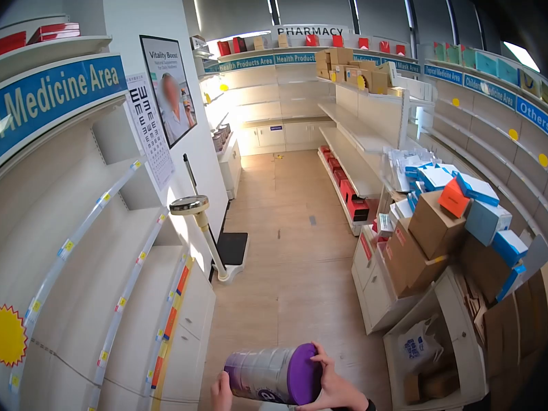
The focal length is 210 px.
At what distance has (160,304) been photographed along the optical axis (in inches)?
32.38

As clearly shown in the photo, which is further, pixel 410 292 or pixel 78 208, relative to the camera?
pixel 410 292

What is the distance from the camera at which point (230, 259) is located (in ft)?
5.682

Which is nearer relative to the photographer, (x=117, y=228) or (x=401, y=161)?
(x=117, y=228)

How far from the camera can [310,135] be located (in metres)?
3.772

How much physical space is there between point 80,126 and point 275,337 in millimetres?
1697

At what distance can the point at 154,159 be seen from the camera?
1017mm

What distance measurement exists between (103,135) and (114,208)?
425mm

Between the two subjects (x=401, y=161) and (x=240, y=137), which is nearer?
(x=401, y=161)

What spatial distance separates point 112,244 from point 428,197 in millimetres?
1351

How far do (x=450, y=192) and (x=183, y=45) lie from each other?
6.910 feet

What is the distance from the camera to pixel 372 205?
6.757ft

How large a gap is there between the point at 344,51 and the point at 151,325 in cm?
274.5

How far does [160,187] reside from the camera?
1.070 m

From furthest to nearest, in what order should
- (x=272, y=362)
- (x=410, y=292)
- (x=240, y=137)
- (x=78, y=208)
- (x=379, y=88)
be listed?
(x=240, y=137) > (x=379, y=88) > (x=410, y=292) > (x=78, y=208) > (x=272, y=362)

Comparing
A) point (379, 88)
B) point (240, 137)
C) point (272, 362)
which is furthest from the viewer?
point (240, 137)

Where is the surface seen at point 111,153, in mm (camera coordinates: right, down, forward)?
(-814, -276, 809)

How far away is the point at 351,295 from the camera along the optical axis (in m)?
1.646

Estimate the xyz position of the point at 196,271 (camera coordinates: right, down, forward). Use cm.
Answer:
(-48.4, 41.8, 122.1)

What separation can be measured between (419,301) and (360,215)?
115.3cm

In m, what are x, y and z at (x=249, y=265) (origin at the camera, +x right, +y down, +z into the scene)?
(-0.210, 0.538, 1.817)

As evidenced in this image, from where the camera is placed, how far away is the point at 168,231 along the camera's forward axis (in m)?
1.180

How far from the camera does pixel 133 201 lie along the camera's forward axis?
983mm
